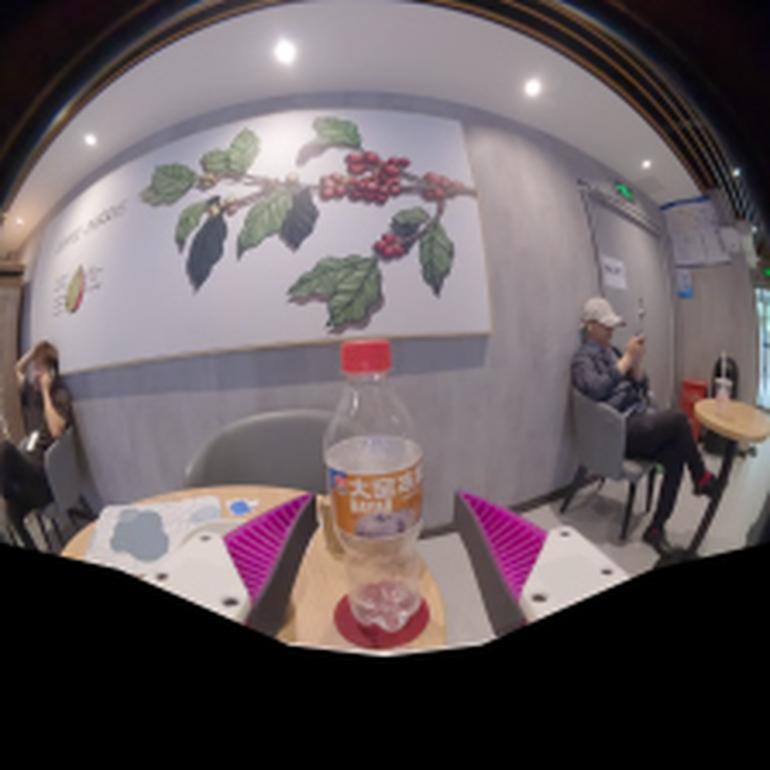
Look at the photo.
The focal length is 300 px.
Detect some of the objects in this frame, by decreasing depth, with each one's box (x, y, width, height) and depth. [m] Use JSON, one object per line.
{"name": "white paper sheet", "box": [602, 254, 24, 35], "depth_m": 1.518}
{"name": "beige baseball cap", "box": [581, 296, 45, 31], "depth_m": 1.310}
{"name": "gray chair", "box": [560, 388, 97, 152], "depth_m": 1.153}
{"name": "coffee plant wall picture", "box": [45, 110, 447, 251], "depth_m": 1.109}
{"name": "gray chair", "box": [186, 409, 144, 86], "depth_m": 1.063}
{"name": "round wooden table", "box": [62, 485, 385, 168], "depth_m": 0.277}
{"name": "red round coaster", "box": [333, 595, 97, 55], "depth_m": 0.196}
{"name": "clear plastic bottle", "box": [323, 340, 100, 292], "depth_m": 0.160}

